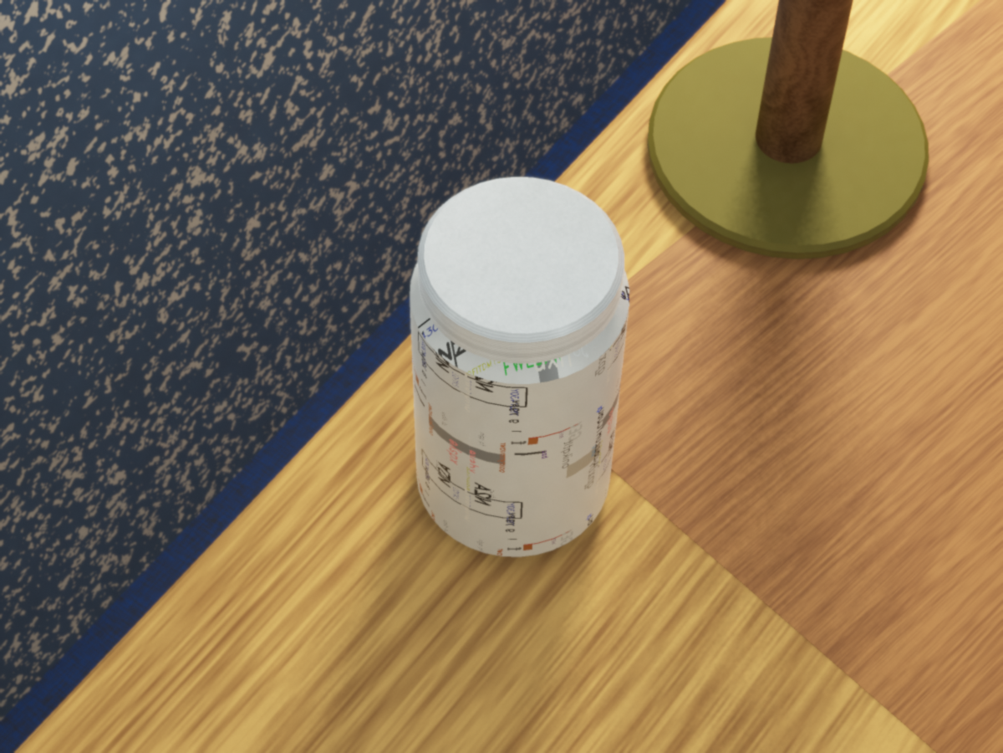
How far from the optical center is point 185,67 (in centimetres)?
113.2

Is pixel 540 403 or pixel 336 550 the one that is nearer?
pixel 540 403

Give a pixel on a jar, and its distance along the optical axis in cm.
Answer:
(516,364), 63.1 cm

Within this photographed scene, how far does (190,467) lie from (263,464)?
0.083 metres

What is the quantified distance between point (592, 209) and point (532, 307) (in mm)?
42

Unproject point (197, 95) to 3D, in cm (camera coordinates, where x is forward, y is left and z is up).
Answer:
(115.8, 16.8, 15.5)

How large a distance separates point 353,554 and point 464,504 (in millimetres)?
52

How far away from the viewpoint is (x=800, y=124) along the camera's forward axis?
799 mm

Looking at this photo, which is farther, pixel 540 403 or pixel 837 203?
pixel 837 203

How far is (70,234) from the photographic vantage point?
1.124 metres

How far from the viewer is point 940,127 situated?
33.09 inches

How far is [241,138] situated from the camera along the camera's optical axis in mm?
1222

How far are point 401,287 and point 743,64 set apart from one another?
0.709m

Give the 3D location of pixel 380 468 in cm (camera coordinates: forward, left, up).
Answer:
(74.8, 4.3, -3.3)

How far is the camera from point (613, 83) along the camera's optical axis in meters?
1.671

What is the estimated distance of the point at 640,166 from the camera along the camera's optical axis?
827 millimetres

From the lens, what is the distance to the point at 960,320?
0.787 m

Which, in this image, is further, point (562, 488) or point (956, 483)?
point (956, 483)
